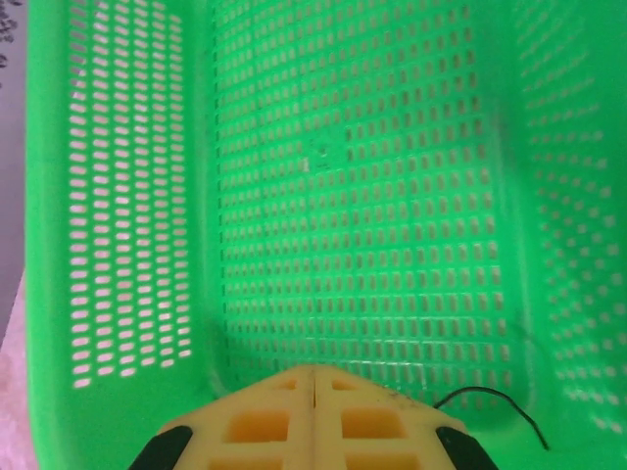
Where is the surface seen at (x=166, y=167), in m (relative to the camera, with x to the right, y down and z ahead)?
(-0.098, -0.047, 0.254)

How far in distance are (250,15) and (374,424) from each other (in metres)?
0.266

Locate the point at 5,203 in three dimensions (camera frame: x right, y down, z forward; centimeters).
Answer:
(-34.1, -4.0, 42.1)

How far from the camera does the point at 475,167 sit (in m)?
0.181

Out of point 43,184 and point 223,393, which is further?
point 223,393

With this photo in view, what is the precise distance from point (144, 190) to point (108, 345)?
9.5 cm

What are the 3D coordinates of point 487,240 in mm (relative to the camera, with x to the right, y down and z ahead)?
(81, 1, 178)

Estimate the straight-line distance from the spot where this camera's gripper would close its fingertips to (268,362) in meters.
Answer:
0.153

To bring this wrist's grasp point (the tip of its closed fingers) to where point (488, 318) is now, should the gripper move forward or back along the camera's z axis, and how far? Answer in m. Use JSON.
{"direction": "forward", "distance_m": 0.084}

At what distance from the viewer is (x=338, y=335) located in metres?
0.216

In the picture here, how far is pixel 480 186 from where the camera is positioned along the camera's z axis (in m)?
0.180

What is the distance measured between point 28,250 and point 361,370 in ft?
0.617

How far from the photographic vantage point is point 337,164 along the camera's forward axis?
218 millimetres

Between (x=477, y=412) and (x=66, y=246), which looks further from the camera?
(x=66, y=246)

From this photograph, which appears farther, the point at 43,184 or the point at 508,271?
the point at 43,184

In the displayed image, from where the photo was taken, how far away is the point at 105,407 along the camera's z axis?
20.9 centimetres

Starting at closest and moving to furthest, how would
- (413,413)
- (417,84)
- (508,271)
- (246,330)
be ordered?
1. (413,413)
2. (508,271)
3. (417,84)
4. (246,330)

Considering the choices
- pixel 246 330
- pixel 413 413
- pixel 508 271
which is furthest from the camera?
pixel 246 330

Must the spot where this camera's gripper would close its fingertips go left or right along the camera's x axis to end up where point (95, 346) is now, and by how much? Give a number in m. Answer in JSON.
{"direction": "left", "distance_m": 0.121}

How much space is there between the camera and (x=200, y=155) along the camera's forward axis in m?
0.267

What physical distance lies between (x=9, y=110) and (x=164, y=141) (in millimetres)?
258

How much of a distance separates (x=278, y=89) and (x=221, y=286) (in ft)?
0.436

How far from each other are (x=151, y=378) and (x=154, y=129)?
157mm

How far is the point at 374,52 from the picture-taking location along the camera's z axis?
20.9cm

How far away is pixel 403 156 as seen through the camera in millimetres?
199

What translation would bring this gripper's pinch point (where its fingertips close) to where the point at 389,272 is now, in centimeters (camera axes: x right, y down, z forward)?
(3.9, -1.8, 10.9)

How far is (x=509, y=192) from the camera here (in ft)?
0.565
